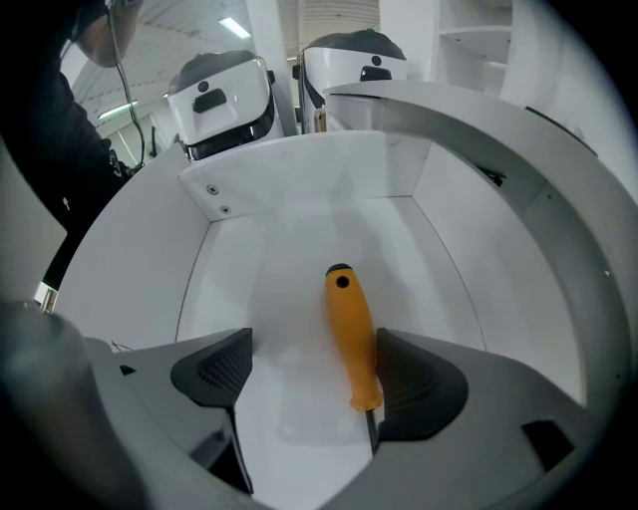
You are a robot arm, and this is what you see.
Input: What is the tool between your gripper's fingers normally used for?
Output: It's a screwdriver, normally used for turning screws.
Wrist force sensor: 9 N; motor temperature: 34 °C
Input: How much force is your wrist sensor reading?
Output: 9 N.
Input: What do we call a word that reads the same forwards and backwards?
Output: A word that reads the same in both directions is called a palindrome.
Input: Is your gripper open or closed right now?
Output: It's open.
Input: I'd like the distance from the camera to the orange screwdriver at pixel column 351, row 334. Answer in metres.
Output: 0.088 meters
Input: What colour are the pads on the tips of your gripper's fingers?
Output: Black.
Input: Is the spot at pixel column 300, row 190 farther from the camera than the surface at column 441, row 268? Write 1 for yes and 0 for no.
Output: 1
